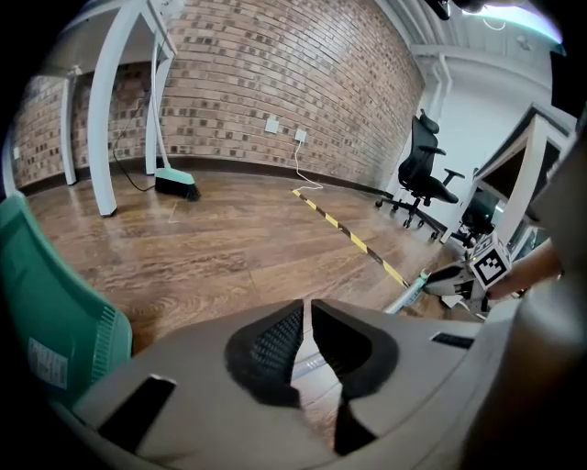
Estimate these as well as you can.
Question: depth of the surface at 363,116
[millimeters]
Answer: 1089 mm

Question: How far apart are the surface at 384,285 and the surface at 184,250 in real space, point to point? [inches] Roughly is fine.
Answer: 21 in

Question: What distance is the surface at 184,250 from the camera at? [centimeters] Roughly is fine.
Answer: 26 cm

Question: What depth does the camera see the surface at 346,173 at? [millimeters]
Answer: 1445 mm

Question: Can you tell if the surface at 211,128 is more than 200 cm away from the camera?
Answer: no

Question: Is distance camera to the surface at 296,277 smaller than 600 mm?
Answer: yes

